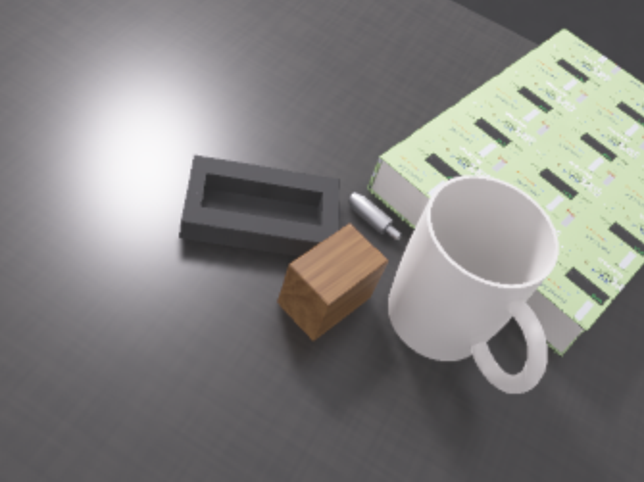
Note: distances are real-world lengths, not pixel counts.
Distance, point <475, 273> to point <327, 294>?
About 11.6 cm
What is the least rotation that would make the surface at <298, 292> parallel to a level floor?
About 90°
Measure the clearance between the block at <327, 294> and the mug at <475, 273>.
About 0.8 cm
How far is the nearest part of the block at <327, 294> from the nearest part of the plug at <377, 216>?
About 3.9 cm
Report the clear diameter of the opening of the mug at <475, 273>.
About 7.1 cm
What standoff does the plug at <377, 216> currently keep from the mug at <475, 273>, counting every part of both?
About 2.2 cm
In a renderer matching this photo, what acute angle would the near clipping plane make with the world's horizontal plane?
About 37°
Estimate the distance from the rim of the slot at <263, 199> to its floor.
About 1.5 cm
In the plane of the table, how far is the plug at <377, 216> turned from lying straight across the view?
About 43°
